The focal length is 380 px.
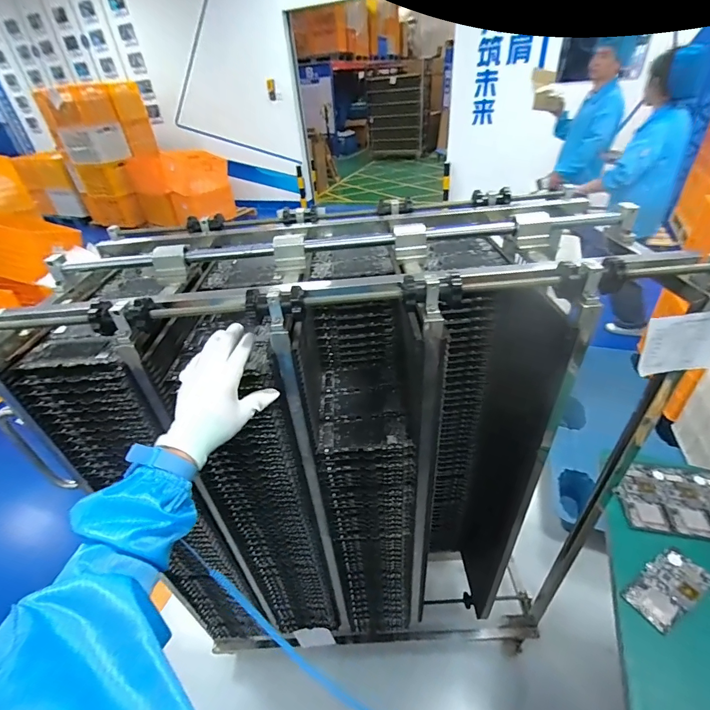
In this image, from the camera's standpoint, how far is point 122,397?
1.758 feet

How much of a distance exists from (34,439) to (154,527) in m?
0.399

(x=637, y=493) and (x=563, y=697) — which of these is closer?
(x=637, y=493)

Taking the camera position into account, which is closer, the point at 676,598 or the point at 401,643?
the point at 676,598

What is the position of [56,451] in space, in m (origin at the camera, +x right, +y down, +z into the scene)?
(-0.495, 0.161, 0.610)

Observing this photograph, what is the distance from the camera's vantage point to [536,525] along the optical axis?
153.6 cm

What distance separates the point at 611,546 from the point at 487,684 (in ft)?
2.537

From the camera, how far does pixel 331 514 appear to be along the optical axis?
73.4 cm

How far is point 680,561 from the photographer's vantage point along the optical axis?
2.181ft

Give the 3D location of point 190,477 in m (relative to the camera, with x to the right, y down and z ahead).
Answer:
(-0.187, 0.139, 0.418)

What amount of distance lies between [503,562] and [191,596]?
0.780 meters

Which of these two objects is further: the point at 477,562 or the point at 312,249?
the point at 477,562

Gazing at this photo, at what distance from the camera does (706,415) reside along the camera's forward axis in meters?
1.543

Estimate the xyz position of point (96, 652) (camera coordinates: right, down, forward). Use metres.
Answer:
(-0.198, 0.228, 0.275)

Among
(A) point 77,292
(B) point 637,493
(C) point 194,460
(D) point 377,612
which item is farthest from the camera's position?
(D) point 377,612

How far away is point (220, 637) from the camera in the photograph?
1062 millimetres

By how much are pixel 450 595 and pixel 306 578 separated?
570 mm

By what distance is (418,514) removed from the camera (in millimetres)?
744

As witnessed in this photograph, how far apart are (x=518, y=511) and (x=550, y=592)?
0.451 m

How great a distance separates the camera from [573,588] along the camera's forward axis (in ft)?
3.776

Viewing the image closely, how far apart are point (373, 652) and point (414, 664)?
141 millimetres

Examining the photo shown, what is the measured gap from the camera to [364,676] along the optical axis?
1084mm

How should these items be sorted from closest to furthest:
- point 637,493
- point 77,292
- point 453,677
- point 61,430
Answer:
1. point 61,430
2. point 77,292
3. point 637,493
4. point 453,677
